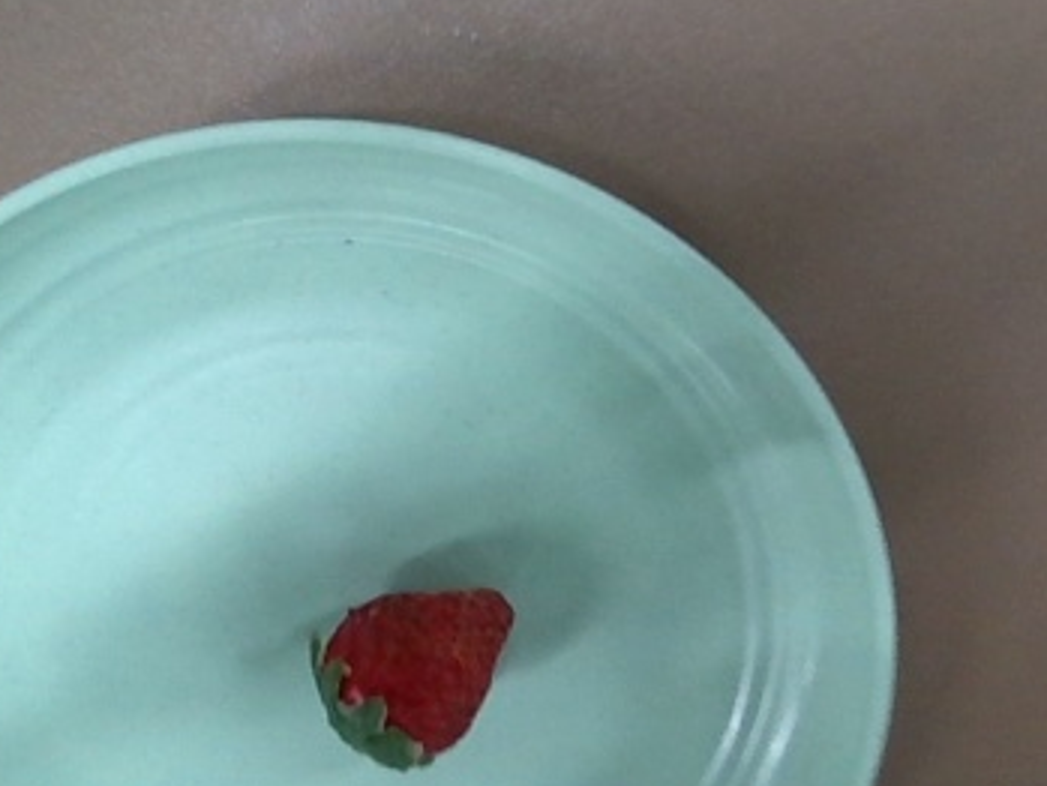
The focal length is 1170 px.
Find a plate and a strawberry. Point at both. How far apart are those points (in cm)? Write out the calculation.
Plate: at (235, 382), depth ~ 20.8 cm
Strawberry: at (406, 664), depth ~ 20.1 cm
Difference across the image ~ 5.8 cm
Depth difference = 20.8 - 20.1 = 0.7 cm
Straight-line distance = sqrt(difference across the image**2 + depth difference**2) = sqrt(5.8**2 + 0.7**2) = 5.8 cm
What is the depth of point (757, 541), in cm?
21.4
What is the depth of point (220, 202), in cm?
19.2
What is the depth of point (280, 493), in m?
0.21
